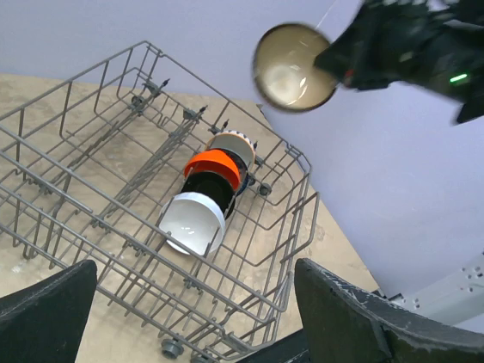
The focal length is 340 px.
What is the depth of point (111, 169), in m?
0.677
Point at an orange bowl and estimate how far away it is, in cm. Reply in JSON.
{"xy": [215, 161], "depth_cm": 62.8}
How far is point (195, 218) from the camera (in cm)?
57.8
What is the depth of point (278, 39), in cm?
41.5
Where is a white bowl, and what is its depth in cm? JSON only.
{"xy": [192, 219], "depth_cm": 58.1}
